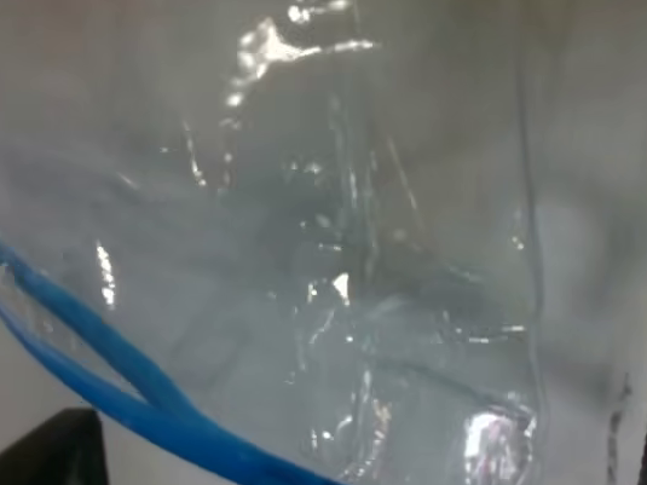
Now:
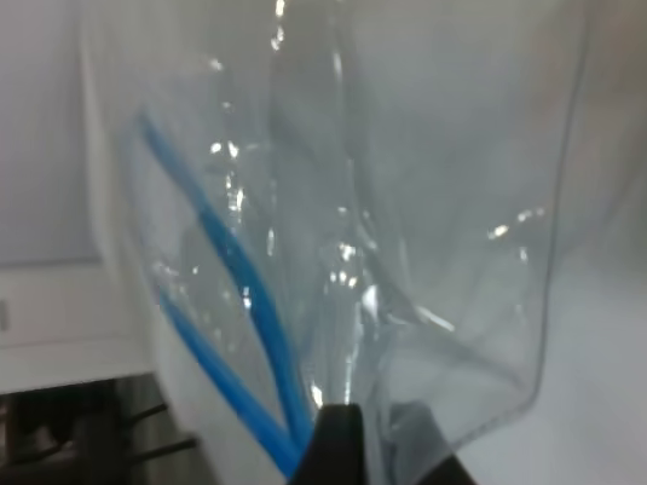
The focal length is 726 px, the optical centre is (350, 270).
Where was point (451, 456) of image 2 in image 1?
on the gripper
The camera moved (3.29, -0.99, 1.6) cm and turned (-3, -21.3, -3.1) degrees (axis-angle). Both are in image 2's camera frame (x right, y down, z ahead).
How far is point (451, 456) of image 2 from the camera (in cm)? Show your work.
Same point in image 1: it moves with the camera, so can't triangulate
Depth by eye ≈ 9.8 cm
